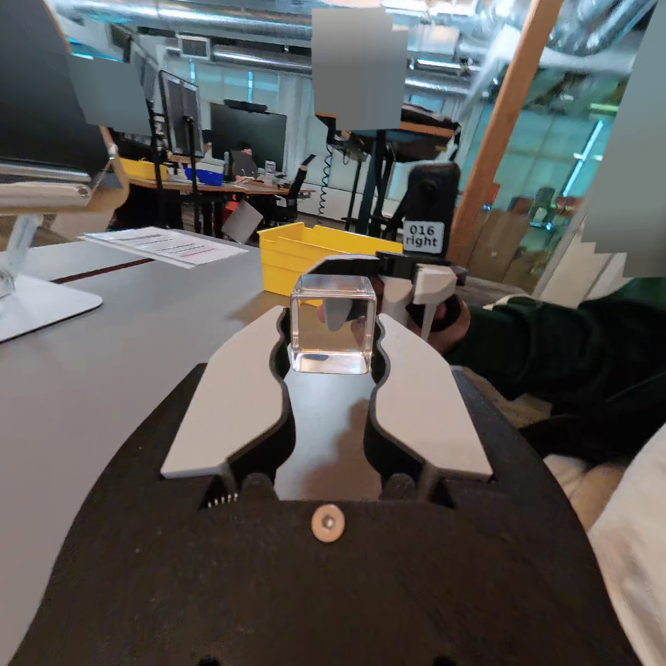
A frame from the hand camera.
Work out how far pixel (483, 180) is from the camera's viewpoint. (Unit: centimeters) roughly 241.4 cm
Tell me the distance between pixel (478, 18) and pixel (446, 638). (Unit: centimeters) roughly 497.2 cm
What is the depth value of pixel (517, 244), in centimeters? roughly 391.1 cm
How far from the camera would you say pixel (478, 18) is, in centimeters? roughly 312.3 cm
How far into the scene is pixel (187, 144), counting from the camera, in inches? roughly 56.8 in
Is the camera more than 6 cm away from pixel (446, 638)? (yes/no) no
